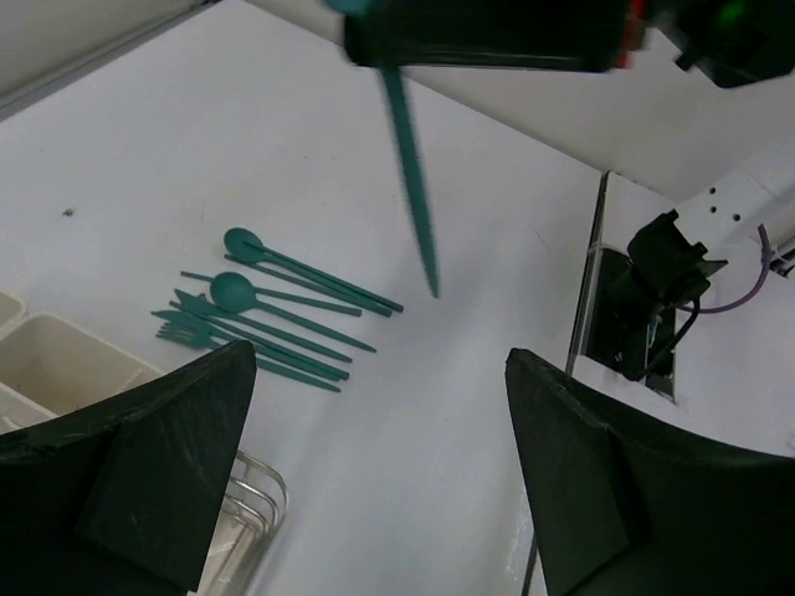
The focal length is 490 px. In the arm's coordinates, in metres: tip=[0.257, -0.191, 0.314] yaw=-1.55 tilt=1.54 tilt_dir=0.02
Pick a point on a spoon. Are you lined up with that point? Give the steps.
Spoon: pixel (232, 292)
Going straight down, the gripper lands at: (301, 550)
Error right in the picture ≈ -0.098 m
Error up in the picture ≈ 0.225 m
Picture right, in the arm's axes = (cos(yaw), sin(yaw)) = (cos(-1.55), sin(-1.55)) = (0.021, -1.000)
Picture up, in the arm's axes = (-sin(yaw), cos(yaw)) = (1.000, 0.021)
Move = error right × picture right + error up × picture up = -0.098 × (0.021, -1.000) + 0.225 × (1.000, 0.021) = (0.223, 0.103) m
Goal = tip + move = (0.257, -0.191) + (0.223, 0.103) = (0.480, -0.088) m
Distance to move = √(0.223² + 0.103²) = 0.246 m
Lined up (within 0.02 m)? 0.246 ≥ 0.02, so no
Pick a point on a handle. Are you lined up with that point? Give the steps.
Handle: pixel (271, 309)
Going straight down, the gripper lands at: (301, 550)
Error right in the picture ≈ -0.059 m
Error up in the picture ≈ 0.216 m
Picture right, in the arm's axes = (cos(yaw), sin(yaw)) = (cos(-1.55), sin(-1.55)) = (0.021, -1.000)
Picture up, in the arm's axes = (-sin(yaw), cos(yaw)) = (1.000, 0.021)
Move = error right × picture right + error up × picture up = -0.059 × (0.021, -1.000) + 0.216 × (1.000, 0.021) = (0.215, 0.064) m
Goal = tip + move = (0.257, -0.191) + (0.215, 0.064) = (0.472, -0.127) m
Distance to move = √(0.215² + 0.064²) = 0.224 m
Lined up (within 0.02 m)? 0.224 ≥ 0.02, so no
